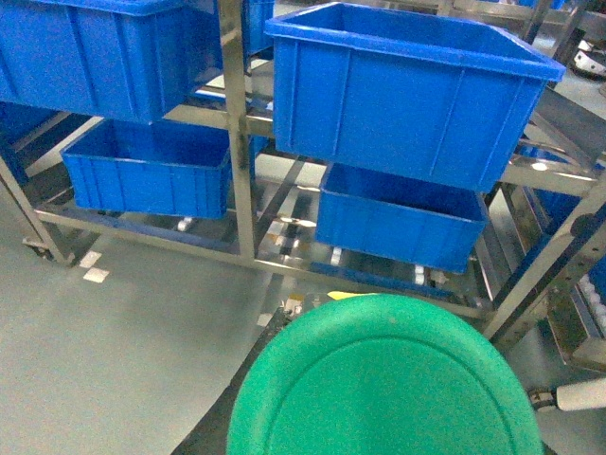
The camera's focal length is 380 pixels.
Q: What's the depth of the surface at (123, 197) in this frame?
A: 105.8 cm
Q: The round green-capped push-button at pixel (383, 379) — depth?
A: 7.3 cm
Q: What is the depth value of the surface at (211, 108)?
A: 71.4 cm
